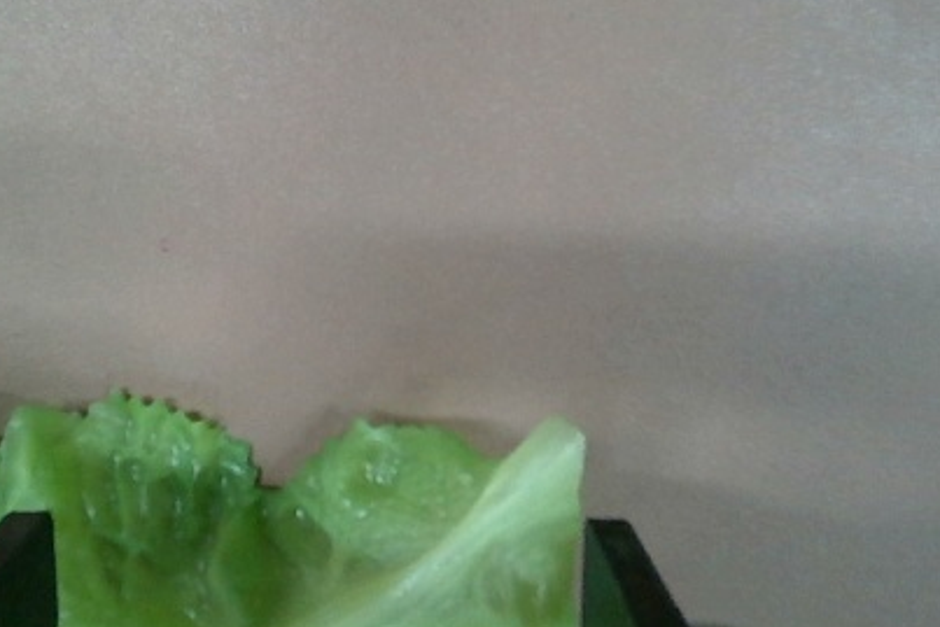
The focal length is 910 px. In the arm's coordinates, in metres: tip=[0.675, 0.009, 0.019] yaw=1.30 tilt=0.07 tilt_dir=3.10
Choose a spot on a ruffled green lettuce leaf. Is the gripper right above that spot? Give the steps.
Ruffled green lettuce leaf: at (243, 583)
Spot straight below the gripper: (329, 531)
Gap right in the picture: about -0.018 m
Gap up in the picture: about -0.011 m
Picture right, in the arm's axes = (cos(yaw), sin(yaw)) = (cos(1.30), sin(1.30)) = (0.267, 0.964)
Picture up, in the arm's axes = (-sin(yaw), cos(yaw)) = (-0.964, 0.267)
Move = gap right * picture right + gap up * picture up = -0.018 * (0.267, 0.964) + (-0.011) * (-0.964, 0.267) = (0.006, -0.020) m
Goal = tip + move = (0.675, 0.009) + (0.006, -0.020) = (0.681, -0.011) m
Distance to move = sqrt(0.006^2 + (-0.020)^2) = 0.021 m
Lined up (within 0.02 m)? 0.021 >= 0.02, so no
